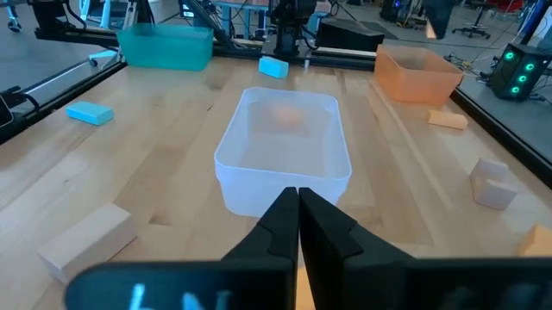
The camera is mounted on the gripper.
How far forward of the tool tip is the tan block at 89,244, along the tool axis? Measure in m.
0.084
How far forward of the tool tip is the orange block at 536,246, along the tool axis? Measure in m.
0.110
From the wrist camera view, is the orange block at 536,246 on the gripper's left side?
No.
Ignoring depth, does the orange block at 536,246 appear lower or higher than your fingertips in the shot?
Lower.
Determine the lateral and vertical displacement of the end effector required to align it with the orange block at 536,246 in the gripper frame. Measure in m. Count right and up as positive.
(0.226, -0.113)
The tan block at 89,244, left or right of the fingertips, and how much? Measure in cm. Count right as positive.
-16.2
